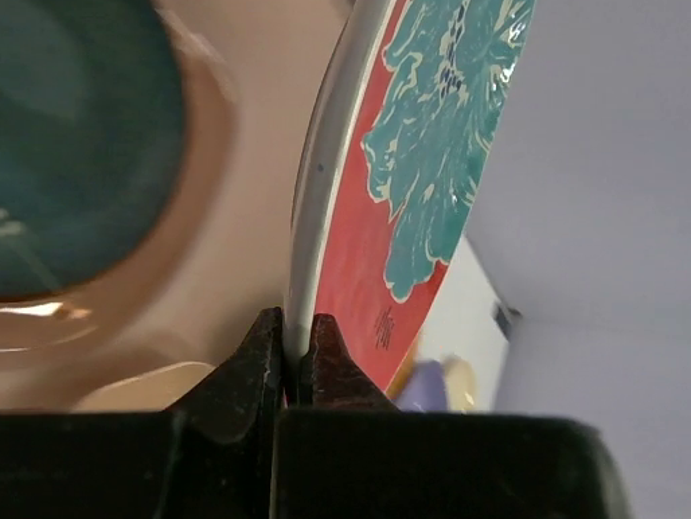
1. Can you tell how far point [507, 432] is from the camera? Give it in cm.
3.4 centimeters
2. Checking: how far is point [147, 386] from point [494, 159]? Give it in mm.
540 millimeters
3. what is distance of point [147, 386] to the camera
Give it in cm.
33.2 centimeters
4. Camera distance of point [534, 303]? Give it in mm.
1020 millimeters
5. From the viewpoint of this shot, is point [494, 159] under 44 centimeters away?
nope
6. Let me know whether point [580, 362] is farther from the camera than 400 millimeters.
yep
